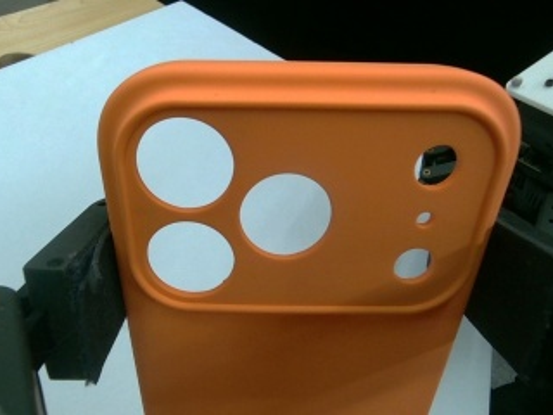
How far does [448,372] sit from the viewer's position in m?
0.290

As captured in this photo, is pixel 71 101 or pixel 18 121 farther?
pixel 71 101

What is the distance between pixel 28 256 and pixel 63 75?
0.206m

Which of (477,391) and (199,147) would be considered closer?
(477,391)

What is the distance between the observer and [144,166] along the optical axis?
0.318 m

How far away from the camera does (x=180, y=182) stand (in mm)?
321

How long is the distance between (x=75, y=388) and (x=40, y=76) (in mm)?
289

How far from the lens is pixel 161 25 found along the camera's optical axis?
46.7 centimetres

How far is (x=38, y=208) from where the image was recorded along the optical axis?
10.21 inches

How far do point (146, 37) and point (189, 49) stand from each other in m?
0.053

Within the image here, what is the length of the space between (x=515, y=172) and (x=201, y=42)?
15.06 inches

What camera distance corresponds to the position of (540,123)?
232mm

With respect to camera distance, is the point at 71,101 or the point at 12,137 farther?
the point at 71,101

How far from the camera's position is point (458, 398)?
0.917ft

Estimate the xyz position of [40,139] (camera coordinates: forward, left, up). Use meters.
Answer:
(0.297, 0.198, 0.057)

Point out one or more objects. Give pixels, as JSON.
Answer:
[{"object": "case", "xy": [298, 260]}]

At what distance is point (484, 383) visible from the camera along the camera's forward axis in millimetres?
294

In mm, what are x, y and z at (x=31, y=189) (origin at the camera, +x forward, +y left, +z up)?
(267, 184, 14)
